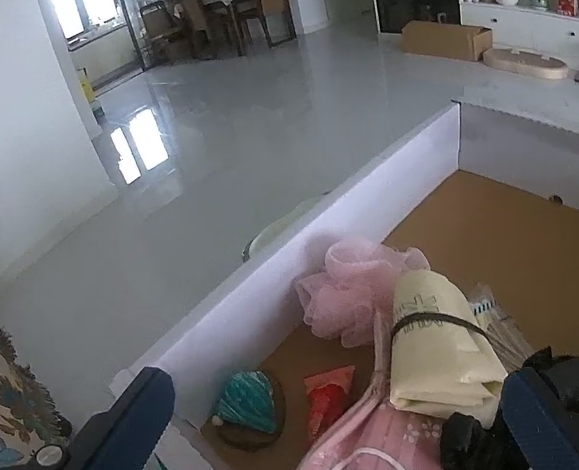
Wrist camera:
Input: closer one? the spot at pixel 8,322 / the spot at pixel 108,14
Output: the spot at pixel 8,322
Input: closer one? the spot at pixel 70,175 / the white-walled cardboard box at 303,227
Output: the white-walled cardboard box at 303,227
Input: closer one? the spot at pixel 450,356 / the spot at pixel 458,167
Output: the spot at pixel 450,356
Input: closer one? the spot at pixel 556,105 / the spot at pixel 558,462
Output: the spot at pixel 558,462
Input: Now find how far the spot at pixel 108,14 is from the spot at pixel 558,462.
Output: 5.204 m
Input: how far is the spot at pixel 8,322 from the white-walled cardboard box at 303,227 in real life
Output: 1.514 m
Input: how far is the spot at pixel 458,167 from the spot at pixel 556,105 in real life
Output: 1.834 m
